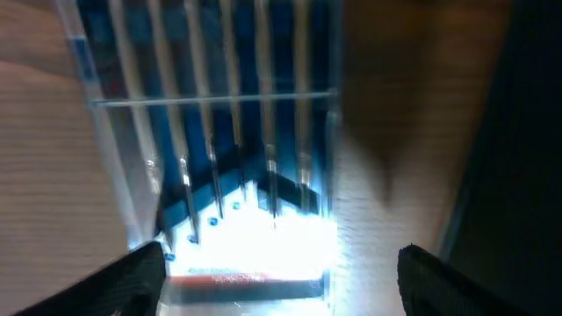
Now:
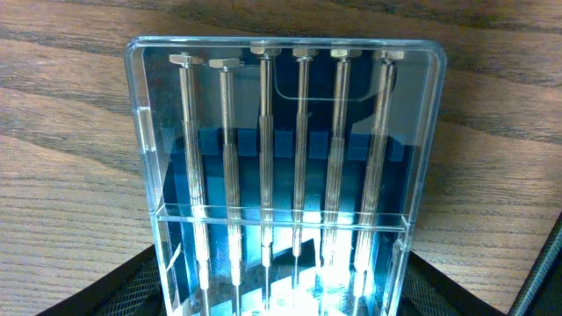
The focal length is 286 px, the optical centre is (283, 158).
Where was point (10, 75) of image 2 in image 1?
out of view
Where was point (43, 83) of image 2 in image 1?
out of view
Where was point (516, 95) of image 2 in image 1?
out of view
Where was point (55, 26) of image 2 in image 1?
out of view
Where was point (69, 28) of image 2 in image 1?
out of view
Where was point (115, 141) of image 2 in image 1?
[49, 43]
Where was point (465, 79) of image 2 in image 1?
out of view
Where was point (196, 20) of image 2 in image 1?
out of view
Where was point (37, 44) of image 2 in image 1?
out of view
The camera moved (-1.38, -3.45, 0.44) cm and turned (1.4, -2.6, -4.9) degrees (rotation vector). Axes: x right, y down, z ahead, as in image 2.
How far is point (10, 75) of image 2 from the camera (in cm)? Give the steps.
Match in image 1: out of view, so can't triangulate
Depth ≈ 8.3 cm
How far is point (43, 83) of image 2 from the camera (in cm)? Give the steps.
Match in image 1: out of view, so can't triangulate
Depth ≈ 8.3 cm
